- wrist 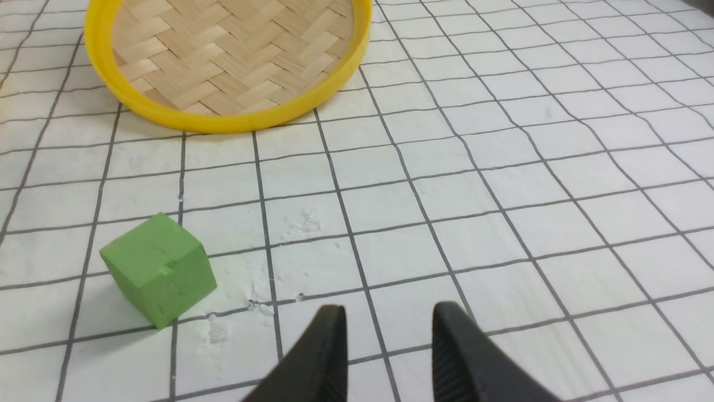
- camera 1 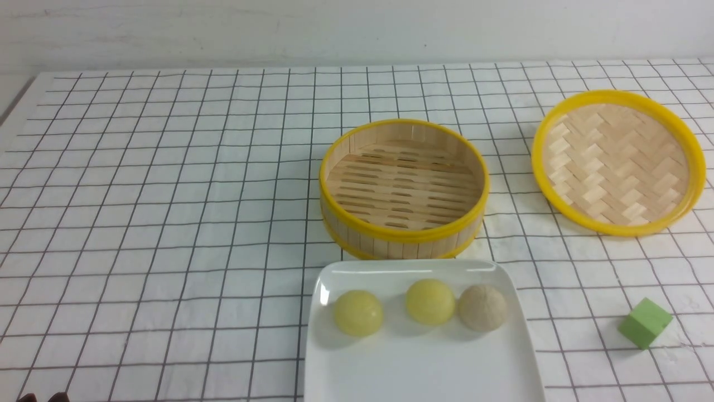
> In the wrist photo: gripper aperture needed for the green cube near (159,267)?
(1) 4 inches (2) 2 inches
(2) 2 inches
